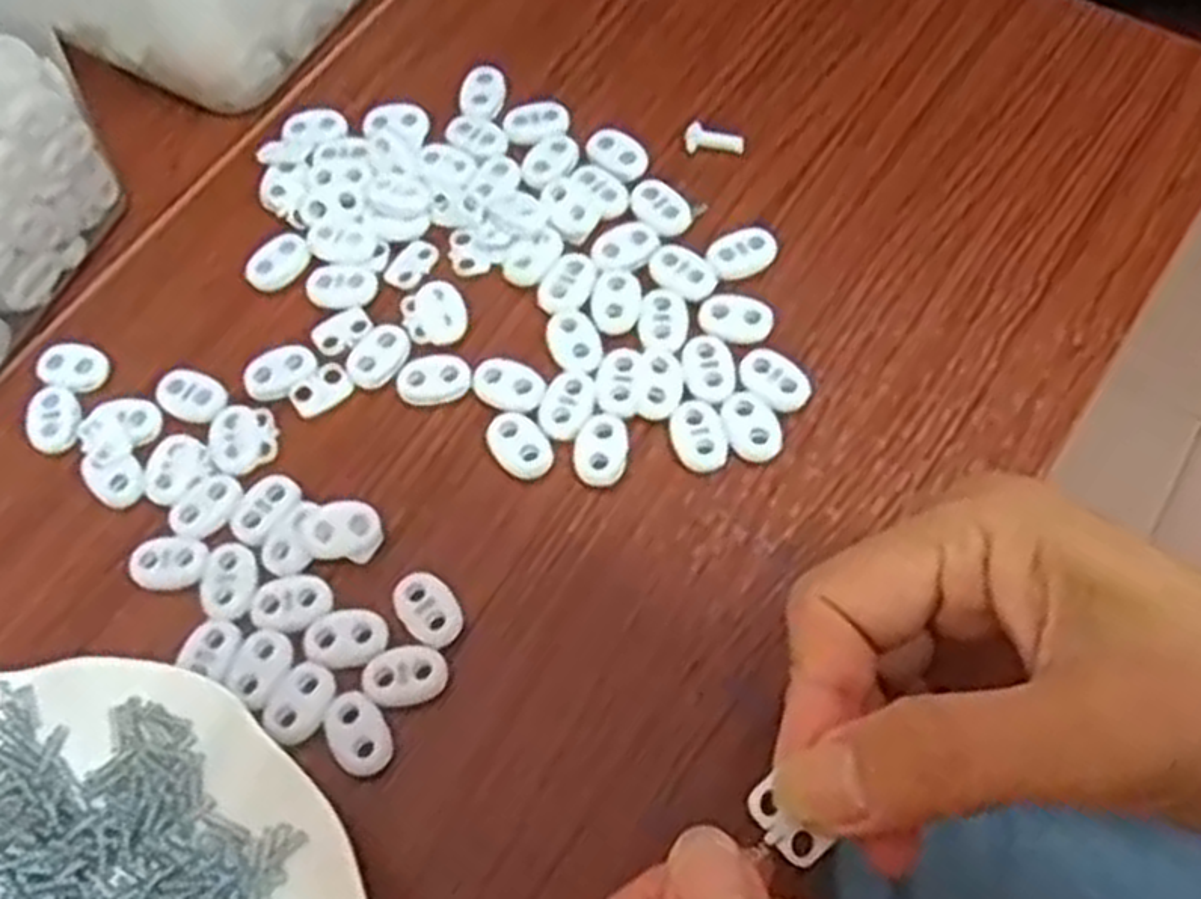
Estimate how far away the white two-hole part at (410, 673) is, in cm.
31.9
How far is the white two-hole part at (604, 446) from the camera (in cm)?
34.5
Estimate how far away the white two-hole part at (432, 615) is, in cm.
32.7
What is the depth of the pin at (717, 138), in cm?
40.0
